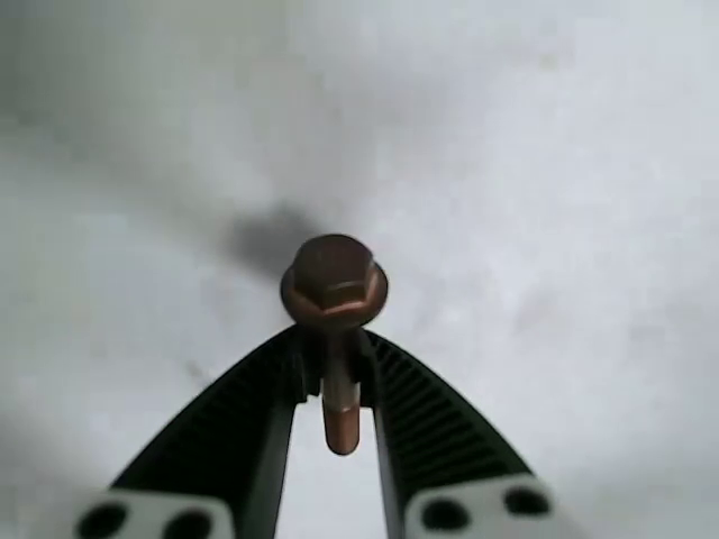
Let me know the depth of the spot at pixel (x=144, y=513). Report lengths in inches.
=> 2.9 in
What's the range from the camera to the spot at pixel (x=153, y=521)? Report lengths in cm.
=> 7.2 cm
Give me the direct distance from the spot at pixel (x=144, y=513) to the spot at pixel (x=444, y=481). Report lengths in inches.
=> 1.8 in
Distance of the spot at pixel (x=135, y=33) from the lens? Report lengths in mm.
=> 107 mm
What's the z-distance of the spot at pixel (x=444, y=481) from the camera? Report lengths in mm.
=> 83 mm
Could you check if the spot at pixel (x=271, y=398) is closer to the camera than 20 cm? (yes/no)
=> yes
